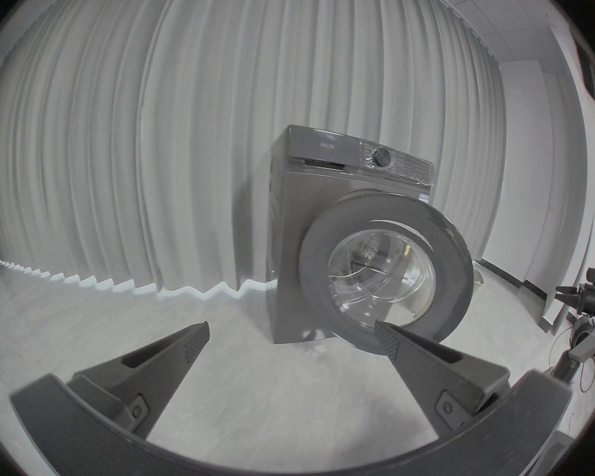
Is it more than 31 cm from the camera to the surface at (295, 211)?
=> Yep
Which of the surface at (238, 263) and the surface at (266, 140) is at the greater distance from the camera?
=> The surface at (238, 263)
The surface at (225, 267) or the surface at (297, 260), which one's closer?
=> The surface at (297, 260)
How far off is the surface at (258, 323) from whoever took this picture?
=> 82 cm
